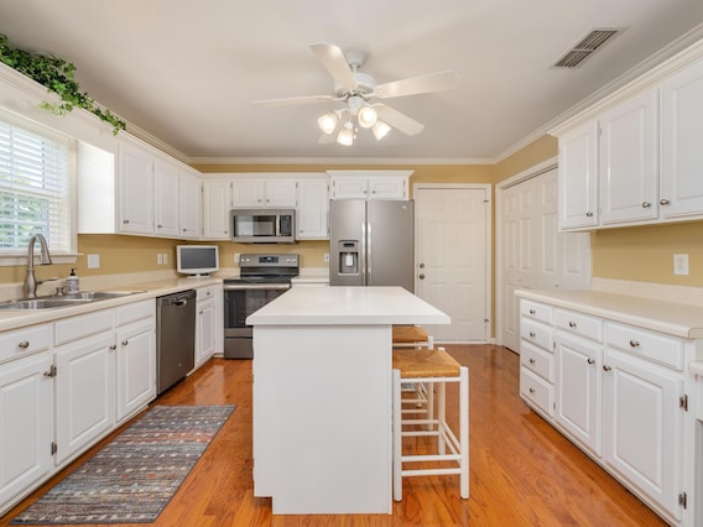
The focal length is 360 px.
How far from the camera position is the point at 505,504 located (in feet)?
5.62

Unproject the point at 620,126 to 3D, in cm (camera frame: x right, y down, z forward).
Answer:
(162, -82, 214)

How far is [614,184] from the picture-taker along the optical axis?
2.21m

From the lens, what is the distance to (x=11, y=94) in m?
1.92

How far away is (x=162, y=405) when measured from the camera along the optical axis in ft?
9.37

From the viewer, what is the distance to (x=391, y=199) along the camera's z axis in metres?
4.27

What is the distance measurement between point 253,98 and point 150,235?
1.57 metres

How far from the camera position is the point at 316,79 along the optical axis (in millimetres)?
2627

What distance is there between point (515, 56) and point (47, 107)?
288 centimetres

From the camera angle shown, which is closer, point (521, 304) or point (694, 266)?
point (694, 266)

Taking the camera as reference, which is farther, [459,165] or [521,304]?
[459,165]

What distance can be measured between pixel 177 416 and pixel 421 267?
3259 mm

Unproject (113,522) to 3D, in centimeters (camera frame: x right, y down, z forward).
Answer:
(-106, 116, 161)

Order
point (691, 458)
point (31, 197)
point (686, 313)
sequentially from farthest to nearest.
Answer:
point (31, 197) > point (686, 313) > point (691, 458)

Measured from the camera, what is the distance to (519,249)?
14.0ft

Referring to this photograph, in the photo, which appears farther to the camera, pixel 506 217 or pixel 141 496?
pixel 506 217

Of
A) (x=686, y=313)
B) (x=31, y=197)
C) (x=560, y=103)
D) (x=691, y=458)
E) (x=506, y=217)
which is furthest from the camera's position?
(x=506, y=217)

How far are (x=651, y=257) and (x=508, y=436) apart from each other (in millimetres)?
1495

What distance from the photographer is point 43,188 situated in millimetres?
2520

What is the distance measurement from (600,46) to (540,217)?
1887mm

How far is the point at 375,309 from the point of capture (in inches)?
68.3

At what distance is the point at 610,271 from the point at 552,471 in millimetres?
1584

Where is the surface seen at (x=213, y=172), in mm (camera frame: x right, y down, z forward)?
(-1841, -1214, 4807)
